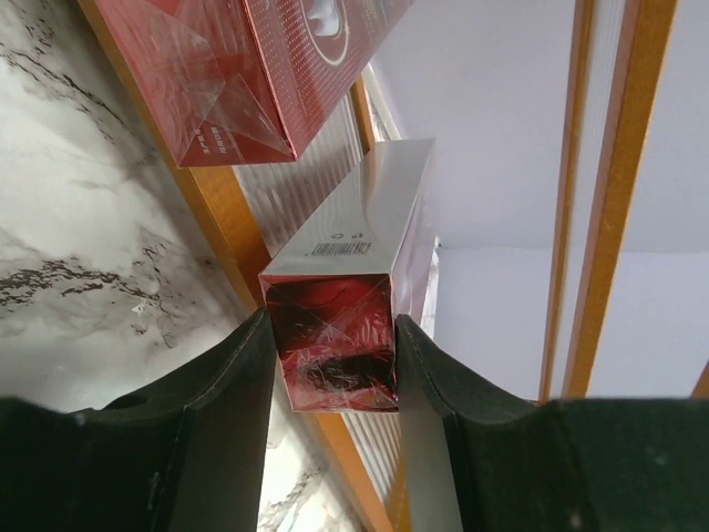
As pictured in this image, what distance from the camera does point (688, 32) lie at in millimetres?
320

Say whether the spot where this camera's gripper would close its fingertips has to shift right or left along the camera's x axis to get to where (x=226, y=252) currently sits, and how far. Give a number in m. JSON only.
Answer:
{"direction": "left", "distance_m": 0.042}

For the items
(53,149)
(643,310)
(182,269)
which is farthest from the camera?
(643,310)

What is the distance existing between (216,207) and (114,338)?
54mm

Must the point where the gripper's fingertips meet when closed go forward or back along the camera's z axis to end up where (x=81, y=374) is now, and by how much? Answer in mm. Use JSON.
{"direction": "back", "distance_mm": 19}

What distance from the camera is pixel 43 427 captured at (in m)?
0.04

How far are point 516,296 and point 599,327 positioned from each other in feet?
1.82

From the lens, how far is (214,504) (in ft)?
0.23

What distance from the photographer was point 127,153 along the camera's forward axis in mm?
144

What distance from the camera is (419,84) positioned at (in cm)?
43.8

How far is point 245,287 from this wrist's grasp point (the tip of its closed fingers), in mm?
46

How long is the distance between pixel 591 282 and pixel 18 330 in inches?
7.68

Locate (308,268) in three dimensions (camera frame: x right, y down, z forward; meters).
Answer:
(-0.015, -0.001, 0.133)

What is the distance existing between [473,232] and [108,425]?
71.4 cm

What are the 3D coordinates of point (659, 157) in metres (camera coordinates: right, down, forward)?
(0.319, -0.120, 0.453)

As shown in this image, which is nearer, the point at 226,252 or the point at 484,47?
the point at 226,252

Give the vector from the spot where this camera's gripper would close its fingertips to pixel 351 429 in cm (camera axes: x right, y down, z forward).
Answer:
(0.2, 11.0, 20.3)

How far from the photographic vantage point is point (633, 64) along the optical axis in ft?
0.40

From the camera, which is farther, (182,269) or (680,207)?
(680,207)

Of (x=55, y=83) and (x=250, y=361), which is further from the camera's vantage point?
(x=55, y=83)

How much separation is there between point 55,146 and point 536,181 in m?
0.54

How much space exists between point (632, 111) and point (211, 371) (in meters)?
0.14

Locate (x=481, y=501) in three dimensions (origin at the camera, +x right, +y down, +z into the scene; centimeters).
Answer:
(1.5, 2.8, 5.3)

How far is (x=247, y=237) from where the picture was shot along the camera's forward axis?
16.7 centimetres

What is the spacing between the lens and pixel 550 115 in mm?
448

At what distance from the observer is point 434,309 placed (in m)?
0.70

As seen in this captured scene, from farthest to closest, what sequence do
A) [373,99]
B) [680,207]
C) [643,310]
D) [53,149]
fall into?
[643,310] → [680,207] → [373,99] → [53,149]
